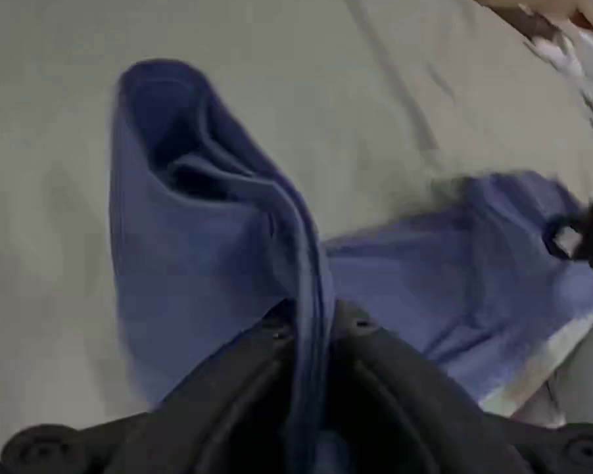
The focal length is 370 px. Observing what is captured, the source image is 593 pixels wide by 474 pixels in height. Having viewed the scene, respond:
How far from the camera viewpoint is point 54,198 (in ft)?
0.93

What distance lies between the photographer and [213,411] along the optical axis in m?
0.07

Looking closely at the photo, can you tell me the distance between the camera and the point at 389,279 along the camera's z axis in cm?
29.7

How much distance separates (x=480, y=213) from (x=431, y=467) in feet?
1.08

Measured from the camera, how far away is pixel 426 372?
0.254 feet

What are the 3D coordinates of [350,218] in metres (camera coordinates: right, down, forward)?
(0.048, -0.016, 0.329)

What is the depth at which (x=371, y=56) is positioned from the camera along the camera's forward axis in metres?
0.45

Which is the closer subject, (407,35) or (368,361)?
(368,361)

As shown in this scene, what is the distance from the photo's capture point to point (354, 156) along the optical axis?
36.4 cm

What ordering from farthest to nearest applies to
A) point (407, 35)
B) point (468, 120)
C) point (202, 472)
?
point (407, 35) > point (468, 120) > point (202, 472)

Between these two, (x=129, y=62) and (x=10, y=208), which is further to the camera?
(x=129, y=62)

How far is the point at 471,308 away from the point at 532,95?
428 mm

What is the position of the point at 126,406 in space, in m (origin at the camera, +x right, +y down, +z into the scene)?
(-0.114, 0.121, 0.228)

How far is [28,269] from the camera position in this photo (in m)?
0.25

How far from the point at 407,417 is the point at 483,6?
2.926 ft

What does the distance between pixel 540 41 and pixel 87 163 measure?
81.0 cm

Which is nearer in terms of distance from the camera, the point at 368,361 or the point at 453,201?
the point at 368,361

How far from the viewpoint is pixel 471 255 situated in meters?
0.32

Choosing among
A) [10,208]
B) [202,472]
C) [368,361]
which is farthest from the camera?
[10,208]

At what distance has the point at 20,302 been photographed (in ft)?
0.79

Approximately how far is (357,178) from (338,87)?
132 mm

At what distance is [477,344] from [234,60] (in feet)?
1.28

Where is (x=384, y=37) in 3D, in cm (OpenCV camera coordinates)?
(13.1, -29.1, 48.6)
